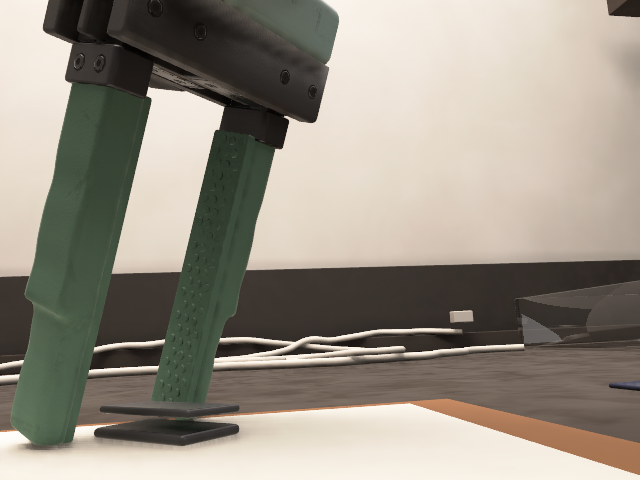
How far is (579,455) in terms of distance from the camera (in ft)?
0.424

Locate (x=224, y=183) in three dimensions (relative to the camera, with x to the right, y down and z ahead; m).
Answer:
(-0.032, -0.019, 0.201)

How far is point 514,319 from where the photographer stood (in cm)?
114.6

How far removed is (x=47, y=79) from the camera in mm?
1190

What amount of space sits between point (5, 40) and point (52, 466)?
1278 mm

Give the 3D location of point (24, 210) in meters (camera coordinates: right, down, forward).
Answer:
(-0.567, -0.057, 1.140)

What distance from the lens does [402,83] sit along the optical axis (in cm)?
133.2

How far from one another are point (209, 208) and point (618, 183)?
1402 millimetres

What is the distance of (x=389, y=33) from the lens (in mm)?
1348

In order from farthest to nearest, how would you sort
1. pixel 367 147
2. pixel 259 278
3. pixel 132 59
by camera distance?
pixel 367 147 → pixel 259 278 → pixel 132 59

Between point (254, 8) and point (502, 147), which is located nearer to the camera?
point (254, 8)

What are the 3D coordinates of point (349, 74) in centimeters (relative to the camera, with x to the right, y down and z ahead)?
(6.5, -36.6, 131.2)

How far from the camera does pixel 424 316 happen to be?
1.114 meters

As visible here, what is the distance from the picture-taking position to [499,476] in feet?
0.349

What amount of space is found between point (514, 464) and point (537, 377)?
0.998 ft

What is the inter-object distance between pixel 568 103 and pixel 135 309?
1.076 meters

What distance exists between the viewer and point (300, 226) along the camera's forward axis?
4.048 ft

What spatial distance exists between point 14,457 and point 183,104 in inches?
45.35

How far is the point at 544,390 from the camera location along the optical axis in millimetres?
312

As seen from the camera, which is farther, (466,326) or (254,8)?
(466,326)

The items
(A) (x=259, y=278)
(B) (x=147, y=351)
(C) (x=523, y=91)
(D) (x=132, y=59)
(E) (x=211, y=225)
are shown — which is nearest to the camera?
(D) (x=132, y=59)

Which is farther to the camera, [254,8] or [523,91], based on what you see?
[523,91]

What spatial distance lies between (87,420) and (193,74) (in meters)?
0.184
